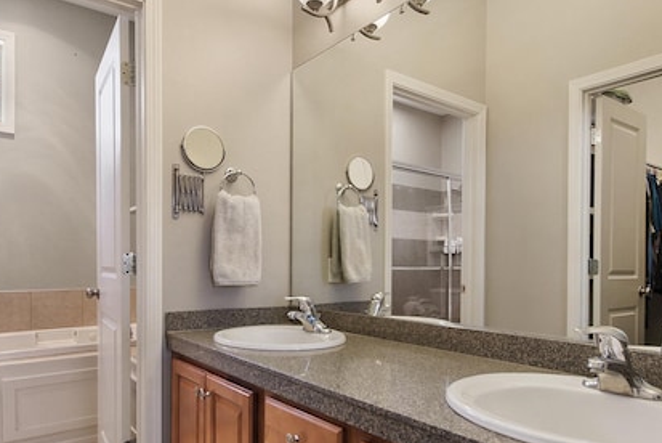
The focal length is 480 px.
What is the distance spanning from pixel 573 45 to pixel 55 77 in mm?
3536

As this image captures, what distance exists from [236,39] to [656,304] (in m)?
1.75

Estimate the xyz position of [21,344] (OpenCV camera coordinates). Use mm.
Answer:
(-2022, 808, 3068)

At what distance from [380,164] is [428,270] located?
1.56 ft

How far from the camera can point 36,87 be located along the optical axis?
11.5ft

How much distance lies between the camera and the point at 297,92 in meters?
2.16

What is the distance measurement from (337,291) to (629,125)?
3.94 ft

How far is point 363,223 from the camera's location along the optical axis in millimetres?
1948

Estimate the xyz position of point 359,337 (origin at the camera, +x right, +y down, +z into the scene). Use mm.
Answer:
(109, 439, 1751)

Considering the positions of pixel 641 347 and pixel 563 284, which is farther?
pixel 563 284

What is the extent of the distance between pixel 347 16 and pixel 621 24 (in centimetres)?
104

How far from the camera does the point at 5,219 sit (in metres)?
3.30

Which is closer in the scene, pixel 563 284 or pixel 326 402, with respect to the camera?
pixel 326 402

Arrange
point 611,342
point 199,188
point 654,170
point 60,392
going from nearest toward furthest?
1. point 611,342
2. point 654,170
3. point 199,188
4. point 60,392

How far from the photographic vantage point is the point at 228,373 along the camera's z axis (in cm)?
136

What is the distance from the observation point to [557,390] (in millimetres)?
962

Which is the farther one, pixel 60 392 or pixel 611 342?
pixel 60 392

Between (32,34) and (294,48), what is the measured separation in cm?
243

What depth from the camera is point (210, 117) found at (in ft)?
6.32

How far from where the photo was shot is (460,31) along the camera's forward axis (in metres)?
1.55

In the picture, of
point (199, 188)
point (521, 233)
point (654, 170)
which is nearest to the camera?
point (654, 170)

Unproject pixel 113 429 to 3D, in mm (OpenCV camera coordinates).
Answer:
(-935, 894, 1978)

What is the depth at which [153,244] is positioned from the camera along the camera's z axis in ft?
5.73
